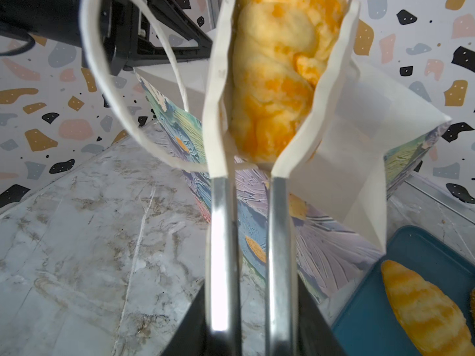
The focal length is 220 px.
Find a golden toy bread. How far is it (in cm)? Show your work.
Location: (432, 320)
Opposite edges: (402, 327), (448, 297)
Span in the image = sqrt((448 - 402)**2 + (327 - 297)**2) = 55 px
True span ~ 6.5 cm
Depth = focal length * true span / span in the image = 220 * 6.5 / 55 = 26.0 cm
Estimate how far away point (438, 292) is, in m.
0.275
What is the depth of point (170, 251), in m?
0.361
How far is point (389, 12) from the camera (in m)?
0.334
